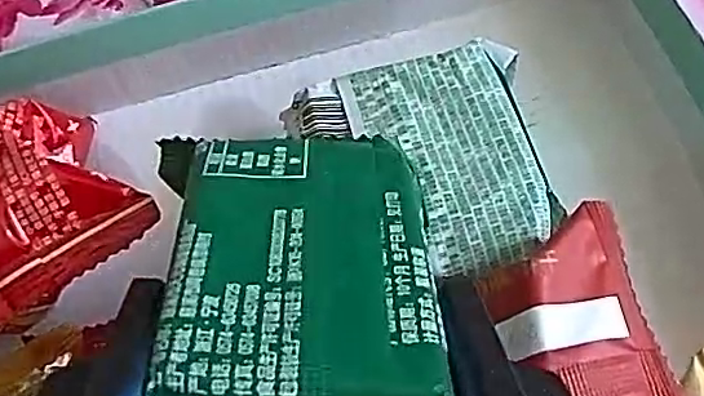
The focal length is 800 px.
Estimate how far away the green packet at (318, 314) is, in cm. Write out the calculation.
True span ≈ 3.7 cm
Endpoints: (160, 317), (436, 312)
Span in pixels = √((436 - 160)² + (317 - 312)²) = 276 px
Depth = focal length · true span / span in pixels = 800 · 3.7 / 276 = 10.7 cm
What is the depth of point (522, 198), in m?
0.160
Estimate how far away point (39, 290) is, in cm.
15.7
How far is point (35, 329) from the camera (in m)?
0.164
